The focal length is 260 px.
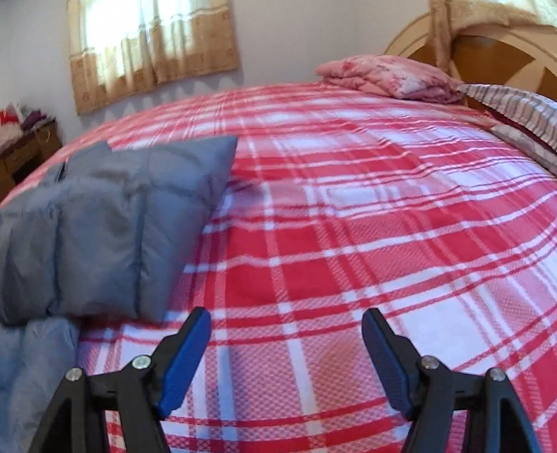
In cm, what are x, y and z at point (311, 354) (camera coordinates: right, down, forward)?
(1.7, 6.7, 12.0)

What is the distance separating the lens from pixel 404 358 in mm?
69

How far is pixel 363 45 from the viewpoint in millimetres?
1683

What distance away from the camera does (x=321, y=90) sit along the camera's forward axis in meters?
0.892

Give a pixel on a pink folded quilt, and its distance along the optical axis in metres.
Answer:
(391, 76), 0.765 metres

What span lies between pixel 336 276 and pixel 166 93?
2361 mm

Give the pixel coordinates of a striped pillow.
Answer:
[549, 124]

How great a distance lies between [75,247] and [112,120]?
2.490m

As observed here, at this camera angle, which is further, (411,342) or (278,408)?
(278,408)

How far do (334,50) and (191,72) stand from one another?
1279 mm

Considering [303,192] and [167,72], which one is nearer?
[303,192]

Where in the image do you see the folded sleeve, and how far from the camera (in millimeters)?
(125,228), 145 millimeters

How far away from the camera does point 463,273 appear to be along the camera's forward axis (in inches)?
5.66

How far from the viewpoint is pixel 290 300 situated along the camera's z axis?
0.150 meters

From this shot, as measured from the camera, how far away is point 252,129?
465 mm

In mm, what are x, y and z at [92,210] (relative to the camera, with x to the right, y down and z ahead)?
(-130, -14, 143)

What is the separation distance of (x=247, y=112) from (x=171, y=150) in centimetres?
47.4

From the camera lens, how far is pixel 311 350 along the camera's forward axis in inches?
4.81

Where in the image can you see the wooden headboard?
(520, 58)

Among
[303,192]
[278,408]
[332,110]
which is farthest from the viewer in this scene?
[332,110]

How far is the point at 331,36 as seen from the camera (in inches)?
70.24
